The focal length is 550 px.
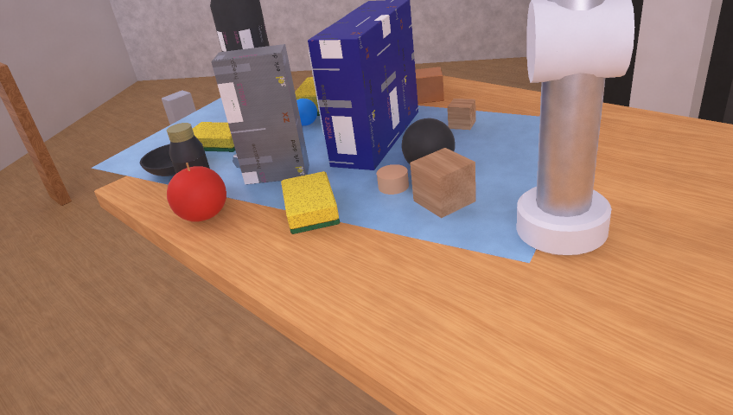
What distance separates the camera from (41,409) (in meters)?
1.557

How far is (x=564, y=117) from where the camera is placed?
46.7 cm

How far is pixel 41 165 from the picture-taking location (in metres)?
2.504

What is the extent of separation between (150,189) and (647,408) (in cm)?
63.7

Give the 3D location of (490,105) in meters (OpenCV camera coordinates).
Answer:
(0.193, -0.158, 0.854)

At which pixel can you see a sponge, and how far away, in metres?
(309,202), 0.615 metres

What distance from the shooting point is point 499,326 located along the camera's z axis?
18.01 inches

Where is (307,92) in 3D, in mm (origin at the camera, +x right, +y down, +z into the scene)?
(-98, -190, 904)

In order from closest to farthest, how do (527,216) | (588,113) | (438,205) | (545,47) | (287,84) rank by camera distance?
1. (545,47)
2. (588,113)
3. (527,216)
4. (438,205)
5. (287,84)

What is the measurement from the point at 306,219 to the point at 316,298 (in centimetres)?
11.8

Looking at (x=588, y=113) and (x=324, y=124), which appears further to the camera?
(x=324, y=124)

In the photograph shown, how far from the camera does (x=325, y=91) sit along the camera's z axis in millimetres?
681

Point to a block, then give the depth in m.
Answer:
[462, 113], 0.779 m

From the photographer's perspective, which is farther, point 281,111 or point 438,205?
point 281,111

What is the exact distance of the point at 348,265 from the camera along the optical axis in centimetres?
55.3

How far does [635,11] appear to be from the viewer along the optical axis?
2.448 meters

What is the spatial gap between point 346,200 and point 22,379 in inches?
60.12

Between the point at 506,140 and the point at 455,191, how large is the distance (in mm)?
187

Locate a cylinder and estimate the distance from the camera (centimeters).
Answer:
[392, 179], 65.0 centimeters

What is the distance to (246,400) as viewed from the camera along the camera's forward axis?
4.899 feet

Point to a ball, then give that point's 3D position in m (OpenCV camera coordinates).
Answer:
(307, 111), at (-0.092, -0.149, 0.849)
